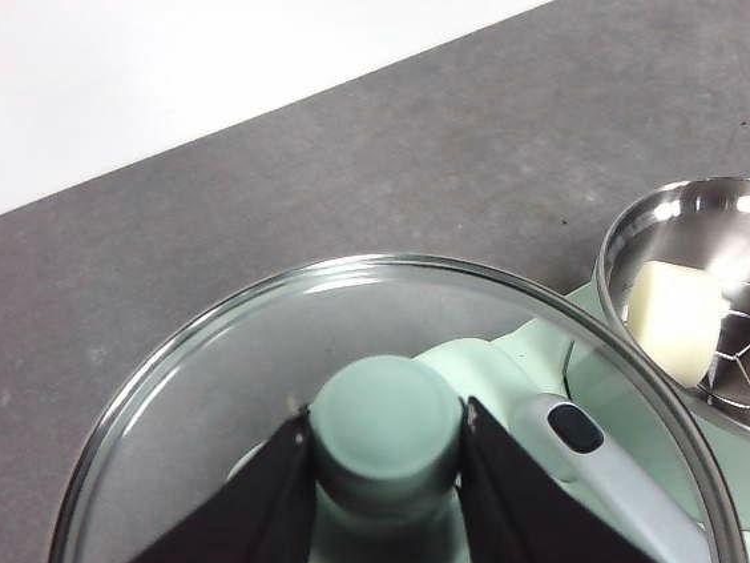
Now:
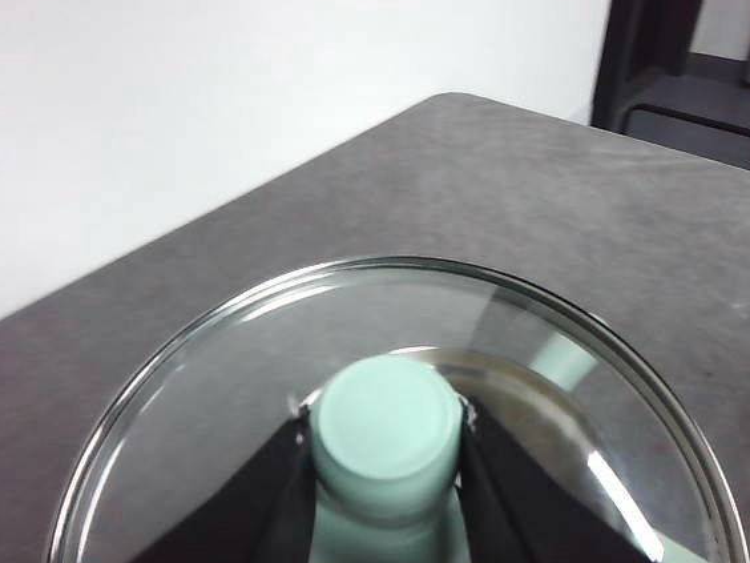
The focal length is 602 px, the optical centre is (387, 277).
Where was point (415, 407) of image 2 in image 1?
moved
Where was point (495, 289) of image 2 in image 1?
moved
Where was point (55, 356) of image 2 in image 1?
[331, 146]
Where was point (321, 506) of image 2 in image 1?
moved
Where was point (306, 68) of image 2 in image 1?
out of view
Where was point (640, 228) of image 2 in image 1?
out of view
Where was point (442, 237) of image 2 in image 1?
[720, 94]
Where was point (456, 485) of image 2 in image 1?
on the gripper
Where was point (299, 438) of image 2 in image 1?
on the gripper
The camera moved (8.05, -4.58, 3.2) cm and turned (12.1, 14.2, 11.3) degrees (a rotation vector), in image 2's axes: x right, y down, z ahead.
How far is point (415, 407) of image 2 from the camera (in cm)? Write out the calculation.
Match in image 1: it moved, so can't triangulate
Estimated depth: about 11.1 cm
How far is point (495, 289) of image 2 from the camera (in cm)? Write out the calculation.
Match in image 1: it moved, so can't triangulate
Estimated depth: about 19.0 cm
